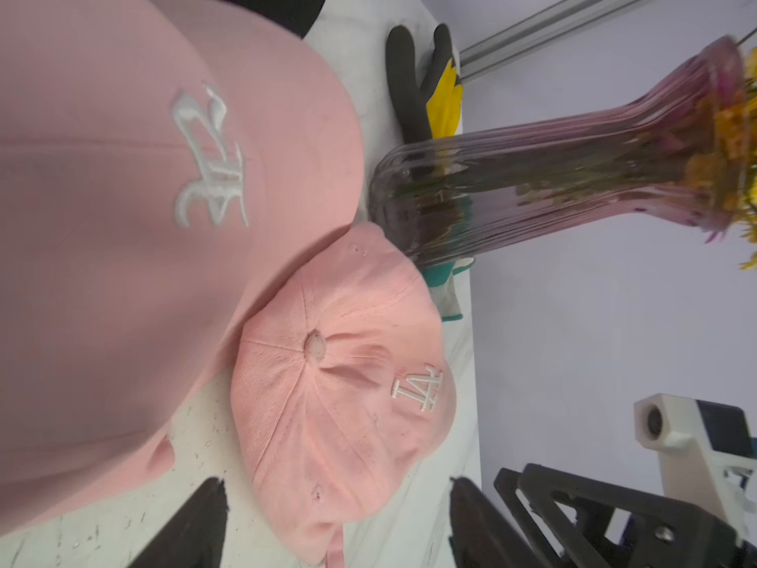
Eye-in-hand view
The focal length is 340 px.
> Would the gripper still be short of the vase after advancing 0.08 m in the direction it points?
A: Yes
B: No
A: Yes
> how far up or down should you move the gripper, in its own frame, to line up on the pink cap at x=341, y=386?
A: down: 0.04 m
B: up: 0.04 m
A: down: 0.04 m
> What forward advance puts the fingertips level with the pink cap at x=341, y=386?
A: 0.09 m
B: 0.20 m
A: 0.09 m
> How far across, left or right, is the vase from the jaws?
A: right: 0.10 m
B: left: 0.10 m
A: right: 0.10 m
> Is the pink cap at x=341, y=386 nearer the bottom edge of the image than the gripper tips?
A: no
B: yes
A: no
